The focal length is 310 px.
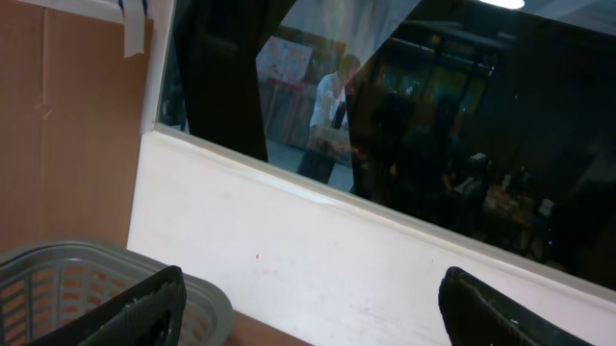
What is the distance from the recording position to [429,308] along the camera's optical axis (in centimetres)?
67.1

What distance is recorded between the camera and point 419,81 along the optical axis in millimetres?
597

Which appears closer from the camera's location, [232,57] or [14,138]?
[14,138]

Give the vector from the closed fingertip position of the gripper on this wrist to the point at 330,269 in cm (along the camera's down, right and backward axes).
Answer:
(18.3, 4.7, -60.7)

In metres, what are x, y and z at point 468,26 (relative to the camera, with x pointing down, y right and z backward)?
(-0.265, 0.284, -0.558)

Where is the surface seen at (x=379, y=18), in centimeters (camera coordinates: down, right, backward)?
(-29.0, 13.0, -58.3)

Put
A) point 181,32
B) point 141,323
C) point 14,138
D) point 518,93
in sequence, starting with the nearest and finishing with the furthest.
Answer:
point 141,323
point 14,138
point 518,93
point 181,32

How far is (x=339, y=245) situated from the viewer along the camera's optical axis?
2.247 ft

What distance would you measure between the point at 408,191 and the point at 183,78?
551 millimetres

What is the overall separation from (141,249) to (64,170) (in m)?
0.32

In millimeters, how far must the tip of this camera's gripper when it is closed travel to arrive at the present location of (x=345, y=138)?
572

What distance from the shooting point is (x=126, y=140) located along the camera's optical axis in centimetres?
68.3

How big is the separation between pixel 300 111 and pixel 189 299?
0.41 m

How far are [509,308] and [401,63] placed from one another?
594 millimetres

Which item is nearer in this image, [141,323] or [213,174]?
[141,323]

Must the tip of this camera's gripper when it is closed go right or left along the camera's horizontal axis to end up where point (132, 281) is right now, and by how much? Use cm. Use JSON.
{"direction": "left", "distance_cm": 25.5}

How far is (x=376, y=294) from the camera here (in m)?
0.69

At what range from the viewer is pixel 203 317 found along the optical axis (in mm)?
426

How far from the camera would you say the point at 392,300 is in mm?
686

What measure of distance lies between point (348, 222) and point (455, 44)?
1.313ft

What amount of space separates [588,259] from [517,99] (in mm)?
352

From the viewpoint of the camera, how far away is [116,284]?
1.476 ft

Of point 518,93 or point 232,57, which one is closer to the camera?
point 518,93

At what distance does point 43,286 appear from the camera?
42.9 cm

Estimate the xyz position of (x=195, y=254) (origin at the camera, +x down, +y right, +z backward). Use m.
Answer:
(0.201, -0.284, -0.773)

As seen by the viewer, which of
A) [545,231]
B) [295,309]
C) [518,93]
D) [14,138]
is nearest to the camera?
[14,138]

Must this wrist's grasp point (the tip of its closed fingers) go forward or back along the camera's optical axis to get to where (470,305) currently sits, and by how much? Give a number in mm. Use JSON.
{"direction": "back", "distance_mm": 18}
